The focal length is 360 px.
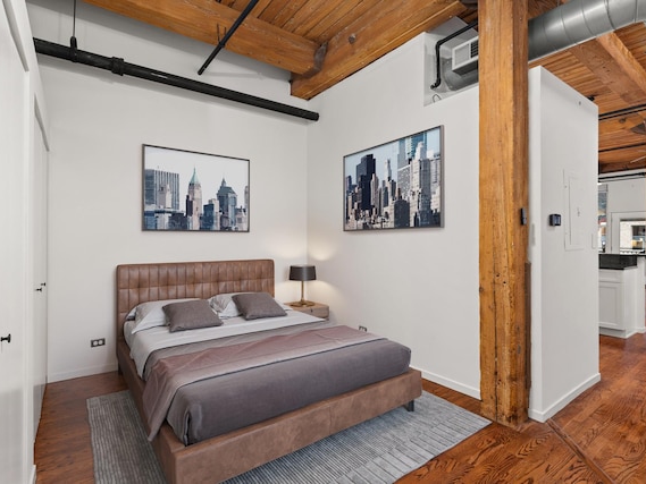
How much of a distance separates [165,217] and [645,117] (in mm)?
6987

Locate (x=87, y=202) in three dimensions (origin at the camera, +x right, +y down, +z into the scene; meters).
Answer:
(-2.33, -0.39, 3.63)

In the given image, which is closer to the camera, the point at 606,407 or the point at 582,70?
the point at 606,407

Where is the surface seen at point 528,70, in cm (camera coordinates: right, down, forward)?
(154, -128, 269)

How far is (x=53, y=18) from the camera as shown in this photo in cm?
350

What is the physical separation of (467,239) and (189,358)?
2.36 metres

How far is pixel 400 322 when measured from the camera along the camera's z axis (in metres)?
3.75

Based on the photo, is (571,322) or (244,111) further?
(244,111)

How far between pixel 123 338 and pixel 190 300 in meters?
0.79

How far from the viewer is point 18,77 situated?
1.77m

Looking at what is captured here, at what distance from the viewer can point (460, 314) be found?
3143mm

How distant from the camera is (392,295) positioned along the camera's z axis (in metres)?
3.83

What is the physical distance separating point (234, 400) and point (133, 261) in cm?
252

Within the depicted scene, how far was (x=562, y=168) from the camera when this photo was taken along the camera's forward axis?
2.90 meters

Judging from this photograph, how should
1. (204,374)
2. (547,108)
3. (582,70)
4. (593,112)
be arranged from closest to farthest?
(204,374)
(547,108)
(593,112)
(582,70)

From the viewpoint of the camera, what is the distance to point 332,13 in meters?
3.72

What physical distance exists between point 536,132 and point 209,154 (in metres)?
3.37

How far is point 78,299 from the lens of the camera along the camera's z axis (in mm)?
3600

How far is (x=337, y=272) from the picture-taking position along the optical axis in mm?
4587

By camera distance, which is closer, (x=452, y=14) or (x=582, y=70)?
(x=452, y=14)

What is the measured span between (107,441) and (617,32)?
18.4ft

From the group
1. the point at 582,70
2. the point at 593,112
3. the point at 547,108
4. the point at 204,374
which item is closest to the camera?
the point at 204,374

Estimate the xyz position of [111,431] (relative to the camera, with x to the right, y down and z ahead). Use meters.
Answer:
(-1.48, 1.33, 2.57)
